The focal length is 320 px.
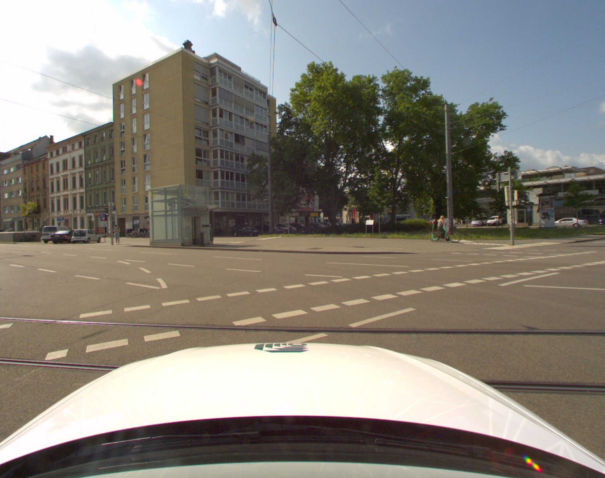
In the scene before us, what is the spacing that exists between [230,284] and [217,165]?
3666 centimetres

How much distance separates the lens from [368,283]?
7.65 meters

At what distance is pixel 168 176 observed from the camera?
3945 centimetres

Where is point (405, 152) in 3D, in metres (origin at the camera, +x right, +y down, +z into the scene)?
(10.58, -9.02, 34.28)

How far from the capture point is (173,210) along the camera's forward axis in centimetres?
2242

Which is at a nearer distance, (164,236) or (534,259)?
(534,259)

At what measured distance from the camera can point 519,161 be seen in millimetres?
43411

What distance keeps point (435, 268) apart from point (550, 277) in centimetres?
258

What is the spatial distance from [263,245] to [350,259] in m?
10.9

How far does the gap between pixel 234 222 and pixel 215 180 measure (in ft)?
22.7

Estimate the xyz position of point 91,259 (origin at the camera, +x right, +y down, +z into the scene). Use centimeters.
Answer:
(-1023, 97, 1469)

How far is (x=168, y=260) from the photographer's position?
13.2 metres

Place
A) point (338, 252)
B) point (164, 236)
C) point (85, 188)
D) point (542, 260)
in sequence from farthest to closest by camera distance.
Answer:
point (85, 188), point (164, 236), point (338, 252), point (542, 260)

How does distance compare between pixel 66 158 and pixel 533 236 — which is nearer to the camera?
pixel 533 236

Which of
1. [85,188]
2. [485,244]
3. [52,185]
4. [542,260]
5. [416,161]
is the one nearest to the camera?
[542,260]

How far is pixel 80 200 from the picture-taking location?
51288 mm

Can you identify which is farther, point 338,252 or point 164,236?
point 164,236

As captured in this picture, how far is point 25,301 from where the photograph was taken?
257 inches

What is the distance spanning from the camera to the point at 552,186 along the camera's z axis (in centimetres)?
6521

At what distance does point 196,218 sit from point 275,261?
44.4ft

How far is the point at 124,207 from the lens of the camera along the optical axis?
44678 millimetres

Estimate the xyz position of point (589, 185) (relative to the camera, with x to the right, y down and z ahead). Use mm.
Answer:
(55244, -10503, 66813)

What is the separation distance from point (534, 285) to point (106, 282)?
1047 cm
